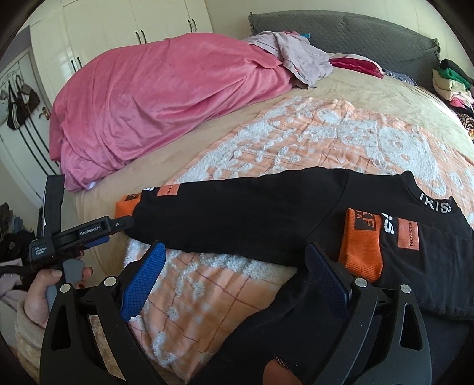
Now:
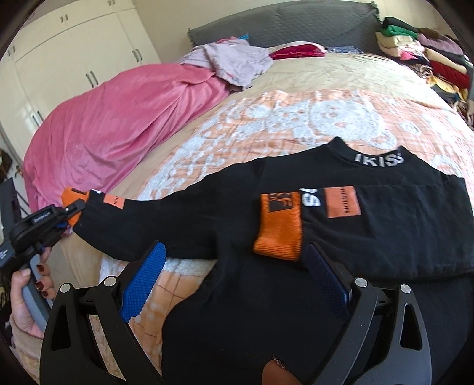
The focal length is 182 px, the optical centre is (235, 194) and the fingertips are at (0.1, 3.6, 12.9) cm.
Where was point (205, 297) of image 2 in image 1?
[287, 309]
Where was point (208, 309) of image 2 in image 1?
[288, 322]
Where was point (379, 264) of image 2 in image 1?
[425, 296]
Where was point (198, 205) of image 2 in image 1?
[275, 201]
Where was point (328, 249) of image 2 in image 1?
[399, 276]
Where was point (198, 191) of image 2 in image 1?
[276, 185]
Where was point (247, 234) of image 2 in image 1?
[328, 246]
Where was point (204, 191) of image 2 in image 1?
[282, 186]
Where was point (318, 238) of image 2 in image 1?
[392, 264]
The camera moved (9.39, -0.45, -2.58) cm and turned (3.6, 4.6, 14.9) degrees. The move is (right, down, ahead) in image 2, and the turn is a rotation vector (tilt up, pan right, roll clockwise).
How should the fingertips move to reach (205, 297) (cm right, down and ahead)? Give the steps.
Same point in image 1: (287, 309)
Lens distortion: too large to triangulate
Estimated depth: about 16.2 cm
Right of the camera: about -3.1 cm
Down from the camera: about 10.5 cm
Offset = (right, down, depth) - fingertips = (-3.1, 10.5, 16.2) - (0.1, 3.6, 12.9) = (-3.2, 6.9, 3.3) cm
Would closing now pinch that exact spot? no
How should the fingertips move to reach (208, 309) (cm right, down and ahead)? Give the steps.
Same point in image 1: (288, 322)
Lens distortion: too large to triangulate
Estimated depth: about 15.4 cm
Right of the camera: about -2.7 cm
Down from the camera: about 11.5 cm
Offset = (right, down, depth) - fingertips = (-2.7, 11.5, 15.4) - (0.1, 3.6, 12.9) = (-2.8, 7.9, 2.5) cm
Would closing now pinch that exact spot? no
